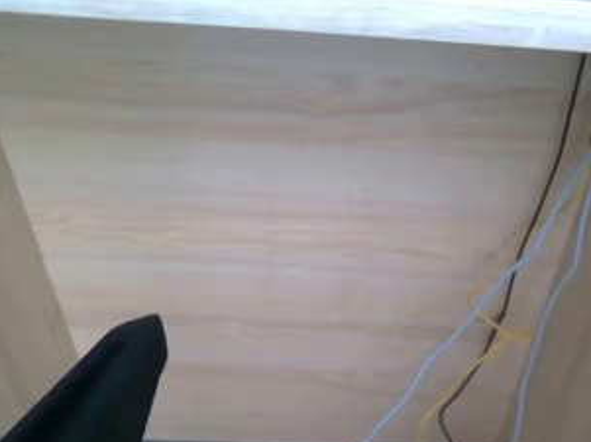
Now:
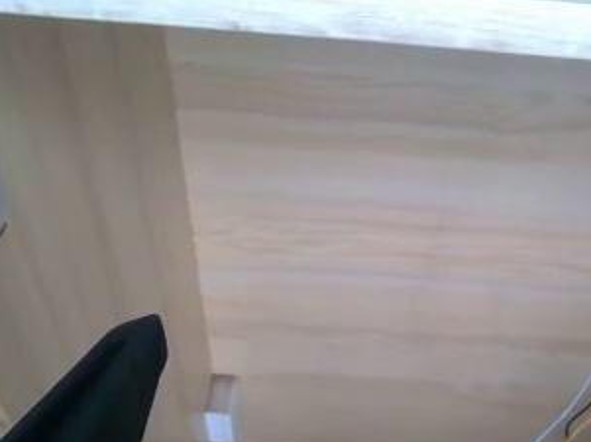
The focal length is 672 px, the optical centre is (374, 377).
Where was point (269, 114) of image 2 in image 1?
[76, 100]
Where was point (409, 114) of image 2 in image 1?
[213, 99]
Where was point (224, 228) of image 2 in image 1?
[58, 214]
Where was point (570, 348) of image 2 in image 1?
[430, 335]
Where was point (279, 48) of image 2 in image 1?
[73, 34]
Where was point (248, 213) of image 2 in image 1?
[77, 199]
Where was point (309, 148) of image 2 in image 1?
[122, 133]
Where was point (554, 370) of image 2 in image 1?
[419, 357]
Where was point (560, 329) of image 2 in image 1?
[415, 315]
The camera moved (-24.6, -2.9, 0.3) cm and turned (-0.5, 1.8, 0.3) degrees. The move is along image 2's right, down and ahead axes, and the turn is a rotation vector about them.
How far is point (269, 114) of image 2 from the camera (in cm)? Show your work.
Same point in image 1: (76, 100)
Lens distortion: small
Corrected for the turn = (76, 100) rotated by (0.5, -1.8, -0.3) degrees = (48, 91)
Disparity in x = 48 − 269 = -221 px
Pixels from centre = 48 − 374 = -326 px
Depth = (focal length × move right − pixels from centre × move ahead) / disparity = (672 × (-24.6) − (-326) × 0.3) / (-221) = (-16531.2 − (-97.8)) / (-221) = -16433.4 / (-221) = 74.4 cm
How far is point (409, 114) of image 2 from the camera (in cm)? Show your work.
Same point in image 1: (213, 99)
Lens distortion: small
Corrected for the turn = (213, 99) rotated by (0.5, -1.8, -0.3) degrees = (188, 91)
Disparity in x = 188 − 409 = -221 px
Pixels from centre = 188 − 374 = -186 px
Depth = (focal length × move right − pixels from centre × move ahead) / disparity = (672 × (-24.6) − (-186) × 0.3) / (-221) = (-16531.2 − (-55.8)) / (-221) = -16475.4 / (-221) = 74.5 cm
